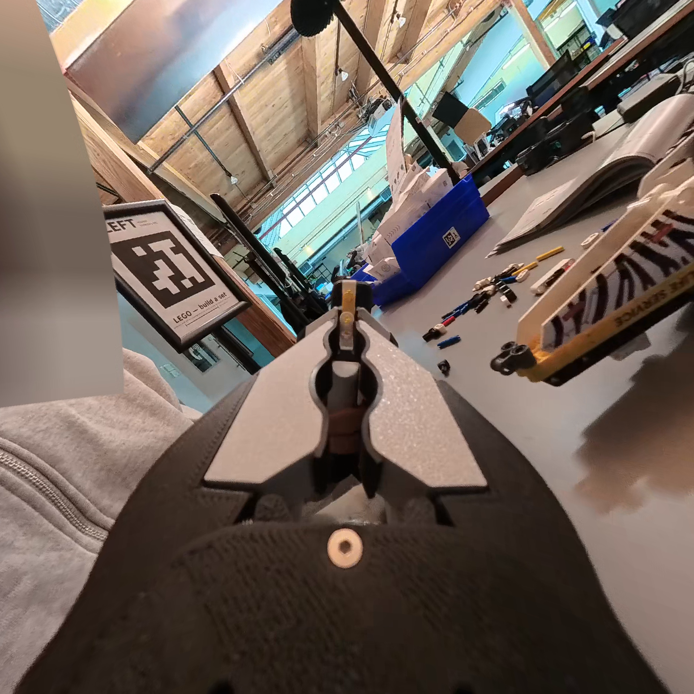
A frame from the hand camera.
(1) Please report the distance between the lens and the grey sleeve seen at (56, 469). (Unit: centimeters)
Solution: 18.9 centimetres
(2) camera distance: point (152, 600) less than the blue bin seen at (432, 240)?
Solution: yep
(3) What margin of depth does point (637, 420) have over point (467, 494) (centimeters)?
Solution: 5.1 centimetres
(4) What distance is point (591, 291) from the camera at (centimeters)?
Solution: 11.4 centimetres
(5) What's the camera's distance to point (152, 279) (centimeters)?
Solution: 58.6 centimetres
